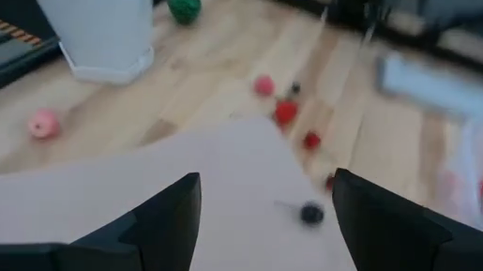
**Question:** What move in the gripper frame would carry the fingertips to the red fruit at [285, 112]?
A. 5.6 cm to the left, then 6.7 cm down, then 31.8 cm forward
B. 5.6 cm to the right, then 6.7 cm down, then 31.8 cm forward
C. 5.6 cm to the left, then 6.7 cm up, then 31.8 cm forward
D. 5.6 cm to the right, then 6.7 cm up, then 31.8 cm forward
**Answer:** B. 5.6 cm to the right, then 6.7 cm down, then 31.8 cm forward

